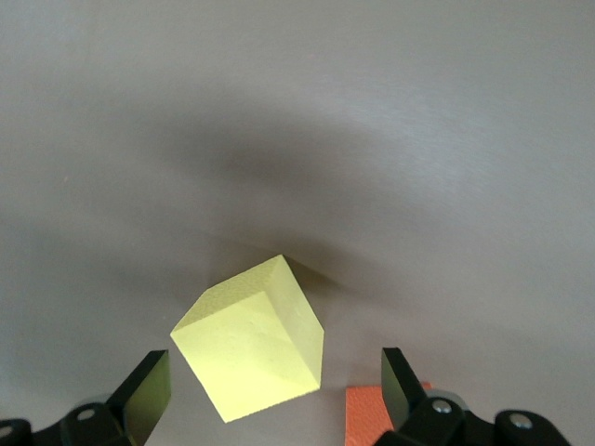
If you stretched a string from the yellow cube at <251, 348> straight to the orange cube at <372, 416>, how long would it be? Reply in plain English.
Somewhere around 9.8 cm.

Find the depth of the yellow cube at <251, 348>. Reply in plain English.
Roughly 18.8 cm.

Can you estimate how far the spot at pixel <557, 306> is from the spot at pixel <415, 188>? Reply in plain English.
roughly 11.8 cm

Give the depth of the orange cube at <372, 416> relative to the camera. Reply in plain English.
I'd estimate 22.5 cm.

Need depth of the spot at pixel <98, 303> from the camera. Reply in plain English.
Maybe 25.7 cm.

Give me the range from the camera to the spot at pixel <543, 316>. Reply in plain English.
22.6 cm or so.

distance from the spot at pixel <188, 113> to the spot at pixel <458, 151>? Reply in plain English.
Straight line: 16.3 cm.

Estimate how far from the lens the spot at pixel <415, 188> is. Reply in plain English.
I'd estimate 21.6 cm.

